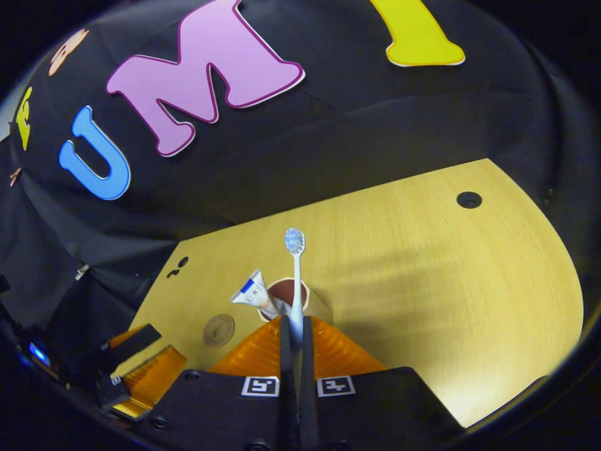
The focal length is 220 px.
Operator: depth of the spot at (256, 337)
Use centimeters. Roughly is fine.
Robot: 11 centimeters.
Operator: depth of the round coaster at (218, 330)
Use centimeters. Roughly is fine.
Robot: 39 centimeters.
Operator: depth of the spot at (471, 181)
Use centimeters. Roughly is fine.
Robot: 36 centimeters.
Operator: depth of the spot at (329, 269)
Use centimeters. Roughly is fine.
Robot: 39 centimeters.
